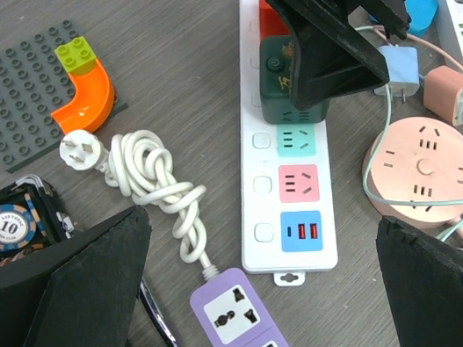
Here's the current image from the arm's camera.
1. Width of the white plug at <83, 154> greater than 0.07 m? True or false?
False.
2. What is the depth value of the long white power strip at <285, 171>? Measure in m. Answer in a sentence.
From the viewpoint of this photo, the long white power strip at <285, 171> is 0.334 m away.
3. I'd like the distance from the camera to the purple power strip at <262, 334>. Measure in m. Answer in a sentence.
Looking through the camera, the purple power strip at <262, 334> is about 0.290 m away.
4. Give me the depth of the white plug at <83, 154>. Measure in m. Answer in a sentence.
Seen from the camera, the white plug at <83, 154> lies at a depth of 0.324 m.
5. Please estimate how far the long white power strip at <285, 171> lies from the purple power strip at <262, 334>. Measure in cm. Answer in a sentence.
distance from the long white power strip at <285, 171> to the purple power strip at <262, 334> is roughly 13.4 cm
